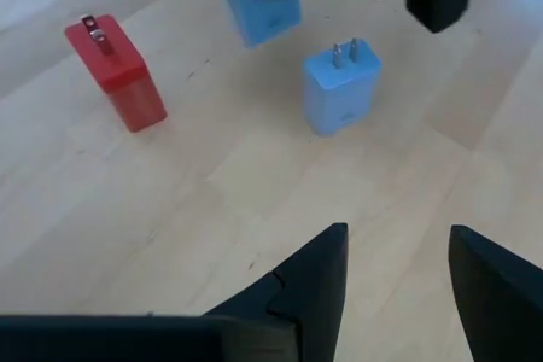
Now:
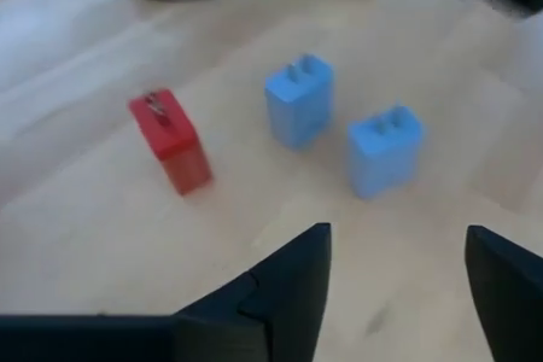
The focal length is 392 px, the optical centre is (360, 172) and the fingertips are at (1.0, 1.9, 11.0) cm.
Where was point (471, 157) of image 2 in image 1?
[429, 96]
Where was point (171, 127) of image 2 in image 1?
[114, 56]
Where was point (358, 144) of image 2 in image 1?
[317, 79]
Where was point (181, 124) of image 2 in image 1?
[126, 53]
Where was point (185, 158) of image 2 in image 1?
[133, 91]
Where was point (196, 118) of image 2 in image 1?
[143, 47]
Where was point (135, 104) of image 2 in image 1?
[73, 31]
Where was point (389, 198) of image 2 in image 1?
[347, 134]
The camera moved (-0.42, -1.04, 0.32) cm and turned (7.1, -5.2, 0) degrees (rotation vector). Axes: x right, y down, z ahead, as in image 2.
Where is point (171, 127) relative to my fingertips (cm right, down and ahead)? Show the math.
Same point in image 1: (114, 56)
Lens distortion: small, but the parallax is too slight for a reliable depth
Depth ≈ 23.6 cm
Right of the camera ≈ -11.5 cm
Down from the camera ≈ -2.8 cm
Offset = (right, down, depth) − fingertips = (-11.5, -2.8, 23.6) − (1.0, 1.9, 11.0) = (-12.5, -4.7, 12.6) cm
Between the fingers? no
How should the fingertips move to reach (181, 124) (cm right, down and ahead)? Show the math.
Same point in image 1: (126, 53)
Lens distortion: small, but the parallax is too slight for a reliable depth
Depth ≈ 23.8 cm
Right of the camera = (x − centre x) × depth / focal length = (181 − 360) × 23.8 / 392 = -10.9 cm
Down from the camera = (y − centre y) × depth / focal length = (124 − 172) × 23.8 / 392 = -2.9 cm
Offset = (right, down, depth) − fingertips = (-10.9, -2.9, 23.8) − (1.0, 1.9, 11.0) = (-11.9, -4.8, 12.8) cm
Between the fingers? no
